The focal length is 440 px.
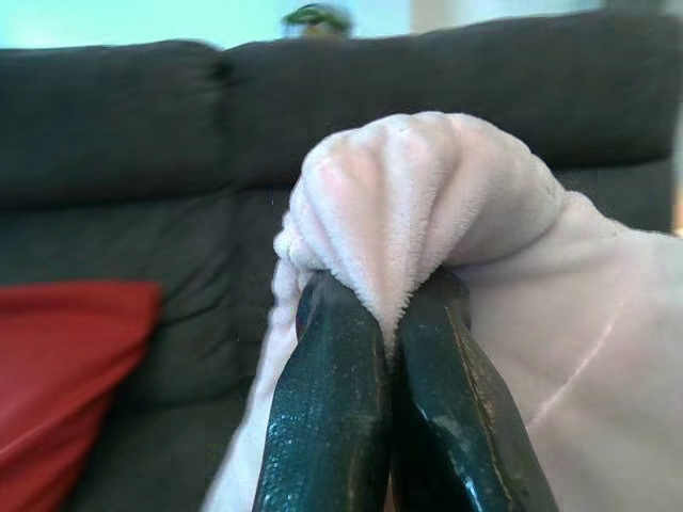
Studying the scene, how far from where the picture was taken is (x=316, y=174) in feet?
0.296

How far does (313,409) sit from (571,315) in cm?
7.5

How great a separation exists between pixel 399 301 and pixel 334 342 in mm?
14

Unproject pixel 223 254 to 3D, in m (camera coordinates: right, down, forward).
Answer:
(-0.183, 0.005, 0.654)

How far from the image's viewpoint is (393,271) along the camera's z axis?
0.074 m

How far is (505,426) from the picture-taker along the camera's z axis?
5.7 cm

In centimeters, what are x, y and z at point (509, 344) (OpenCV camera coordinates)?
(4.0, 2.3, 10.5)

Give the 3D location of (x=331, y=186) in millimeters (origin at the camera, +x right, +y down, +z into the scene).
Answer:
(-3, -13, 86)

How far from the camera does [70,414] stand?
1.631ft

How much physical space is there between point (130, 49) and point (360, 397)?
75.7cm

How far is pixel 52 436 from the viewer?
476 mm

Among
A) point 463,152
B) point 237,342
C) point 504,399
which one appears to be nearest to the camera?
point 504,399

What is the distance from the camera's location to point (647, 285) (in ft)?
0.339

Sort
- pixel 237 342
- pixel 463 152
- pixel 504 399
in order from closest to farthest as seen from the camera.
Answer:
pixel 504 399
pixel 463 152
pixel 237 342

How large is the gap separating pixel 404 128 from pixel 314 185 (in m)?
0.025

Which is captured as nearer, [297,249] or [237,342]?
[297,249]

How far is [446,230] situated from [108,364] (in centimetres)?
59.8

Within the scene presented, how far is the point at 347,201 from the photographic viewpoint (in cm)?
8.3

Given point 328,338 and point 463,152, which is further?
point 463,152

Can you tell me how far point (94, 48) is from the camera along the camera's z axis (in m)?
0.669

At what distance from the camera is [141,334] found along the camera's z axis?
602mm

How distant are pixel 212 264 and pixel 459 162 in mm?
605

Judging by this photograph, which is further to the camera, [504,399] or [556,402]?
[556,402]
